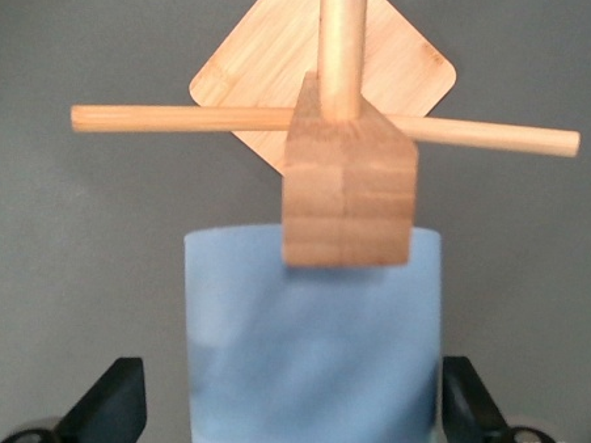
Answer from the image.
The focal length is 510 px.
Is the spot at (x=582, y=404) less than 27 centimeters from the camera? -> No
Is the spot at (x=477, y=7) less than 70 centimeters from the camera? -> Yes
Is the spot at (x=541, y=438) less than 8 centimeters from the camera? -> No
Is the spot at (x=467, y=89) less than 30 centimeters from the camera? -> No
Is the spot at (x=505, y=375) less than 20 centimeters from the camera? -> No
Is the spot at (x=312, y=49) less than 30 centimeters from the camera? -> No
